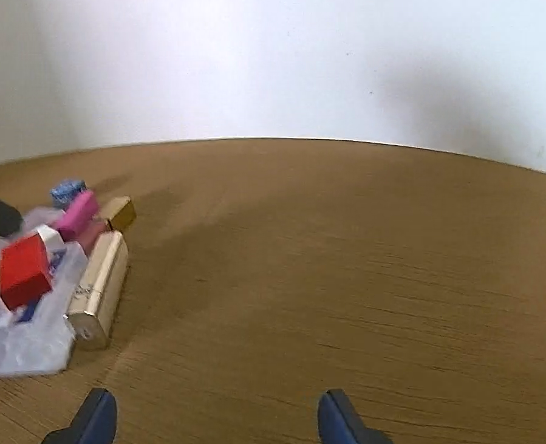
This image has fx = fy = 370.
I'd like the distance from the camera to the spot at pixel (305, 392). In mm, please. About 173 millimetres
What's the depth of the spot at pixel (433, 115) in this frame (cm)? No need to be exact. About 43 centimetres
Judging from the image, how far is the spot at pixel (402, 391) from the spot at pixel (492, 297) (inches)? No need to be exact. About 4 inches
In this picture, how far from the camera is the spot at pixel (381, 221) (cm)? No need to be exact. About 32 centimetres
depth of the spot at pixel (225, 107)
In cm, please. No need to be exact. About 51 centimetres
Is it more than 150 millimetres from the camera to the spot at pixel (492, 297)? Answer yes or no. Yes
